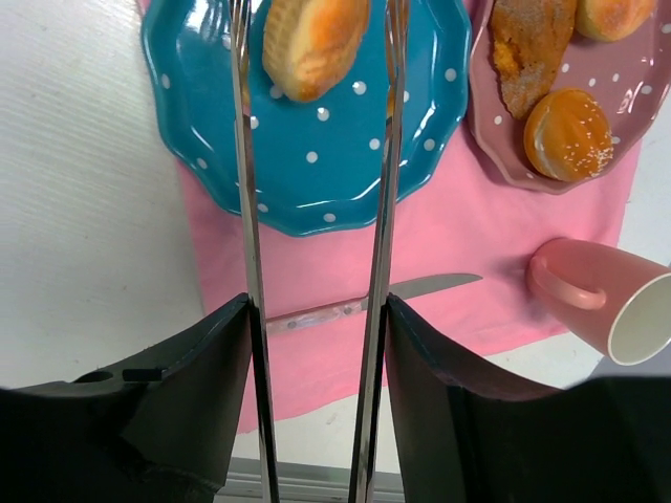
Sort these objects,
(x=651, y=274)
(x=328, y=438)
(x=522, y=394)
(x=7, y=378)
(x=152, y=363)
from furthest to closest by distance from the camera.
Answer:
1. (x=328, y=438)
2. (x=651, y=274)
3. (x=7, y=378)
4. (x=152, y=363)
5. (x=522, y=394)

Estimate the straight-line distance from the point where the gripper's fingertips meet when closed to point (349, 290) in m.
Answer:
0.183

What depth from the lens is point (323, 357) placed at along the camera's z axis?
0.346 meters

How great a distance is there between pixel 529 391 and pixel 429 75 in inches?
10.12

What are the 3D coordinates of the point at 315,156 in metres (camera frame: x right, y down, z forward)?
(-0.014, -0.067, 0.272)

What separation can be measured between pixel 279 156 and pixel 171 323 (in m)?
0.143

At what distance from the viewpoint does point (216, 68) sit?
0.232m

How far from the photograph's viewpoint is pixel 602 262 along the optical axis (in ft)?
1.077

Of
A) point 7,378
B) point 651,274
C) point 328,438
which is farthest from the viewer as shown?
point 328,438

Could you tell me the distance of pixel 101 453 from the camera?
57 mm

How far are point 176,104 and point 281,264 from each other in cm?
12.7

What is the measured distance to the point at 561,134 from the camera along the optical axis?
0.280 meters

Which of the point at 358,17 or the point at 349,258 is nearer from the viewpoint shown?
the point at 358,17

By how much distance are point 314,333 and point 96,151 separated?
0.651 ft

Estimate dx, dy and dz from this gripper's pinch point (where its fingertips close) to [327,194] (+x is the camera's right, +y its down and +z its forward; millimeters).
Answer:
(1, -60, 135)

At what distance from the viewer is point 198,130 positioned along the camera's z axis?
0.241 meters

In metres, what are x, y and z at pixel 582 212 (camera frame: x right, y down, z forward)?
(0.230, -0.043, 0.380)

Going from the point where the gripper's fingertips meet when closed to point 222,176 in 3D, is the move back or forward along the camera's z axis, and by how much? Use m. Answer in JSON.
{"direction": "forward", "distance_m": 0.103}

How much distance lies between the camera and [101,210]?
25.2 cm

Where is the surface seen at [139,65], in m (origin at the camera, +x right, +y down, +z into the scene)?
(-0.110, -0.108, 0.229)

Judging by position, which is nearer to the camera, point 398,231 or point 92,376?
point 92,376

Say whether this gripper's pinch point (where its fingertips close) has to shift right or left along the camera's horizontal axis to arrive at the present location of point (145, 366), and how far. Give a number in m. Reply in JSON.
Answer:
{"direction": "left", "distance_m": 0.032}

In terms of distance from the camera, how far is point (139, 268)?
0.274 metres

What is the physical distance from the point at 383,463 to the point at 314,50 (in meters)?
0.413

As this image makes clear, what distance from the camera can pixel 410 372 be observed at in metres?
0.098

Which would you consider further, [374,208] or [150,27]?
[374,208]

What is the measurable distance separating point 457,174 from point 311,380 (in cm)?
20.8
